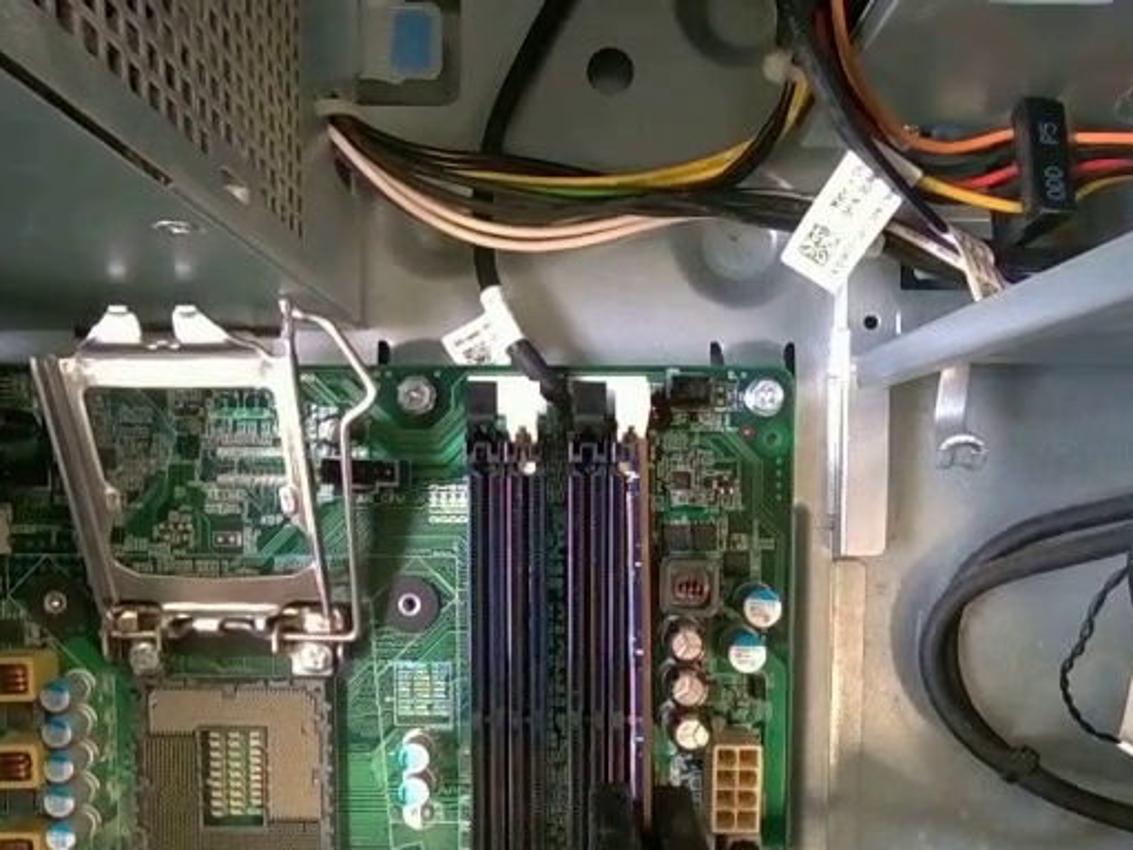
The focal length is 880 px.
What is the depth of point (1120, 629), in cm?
20.0
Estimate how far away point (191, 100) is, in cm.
10.4
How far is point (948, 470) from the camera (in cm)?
19.8
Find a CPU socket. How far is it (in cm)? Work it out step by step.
Location: (231, 778)
Edges: (140, 776), (330, 776)
Apparent size = 330 - 140 = 190 px
Real size ≈ 4.0 cm
Depth = focal length * real size / apparent size = 880 * 4.0 / 190 = 18.5 cm
